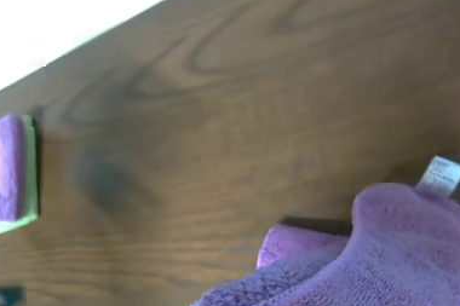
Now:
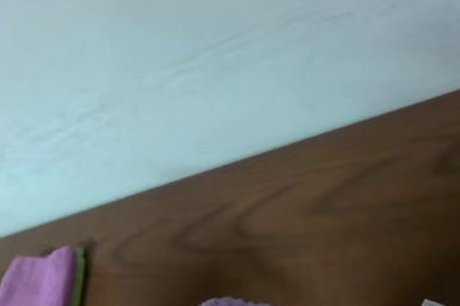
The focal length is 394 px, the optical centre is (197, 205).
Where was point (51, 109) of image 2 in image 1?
out of view
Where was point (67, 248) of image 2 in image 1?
[10, 116]
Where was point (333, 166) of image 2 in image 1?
out of view
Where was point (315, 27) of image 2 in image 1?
out of view
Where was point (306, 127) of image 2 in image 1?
out of view
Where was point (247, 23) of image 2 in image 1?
out of view
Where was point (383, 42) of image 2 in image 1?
out of view
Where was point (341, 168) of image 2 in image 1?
out of view
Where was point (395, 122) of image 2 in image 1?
out of view
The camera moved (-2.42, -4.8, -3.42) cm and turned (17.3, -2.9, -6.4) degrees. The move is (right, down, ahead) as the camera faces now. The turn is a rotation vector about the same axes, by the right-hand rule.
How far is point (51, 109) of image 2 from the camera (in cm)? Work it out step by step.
Match in image 1: out of view, so can't triangulate
Depth by eye ~ 52.8 cm
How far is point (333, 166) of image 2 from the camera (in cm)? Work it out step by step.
Match in image 1: out of view, so can't triangulate
Depth by eye ~ 47.7 cm
